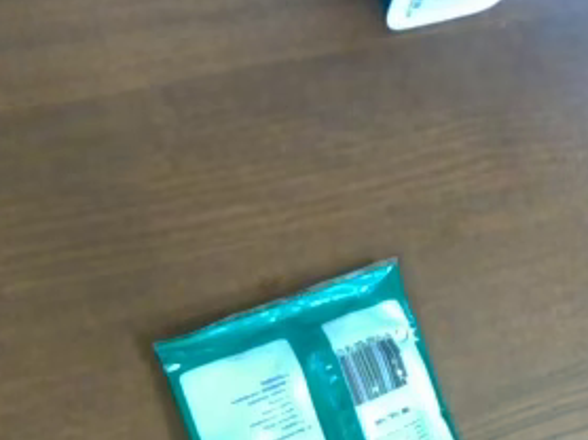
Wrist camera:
the barcode @ 373,362 span across ... 3.3 centimeters
range to the barcode @ 373,362 ... 36.8 centimeters
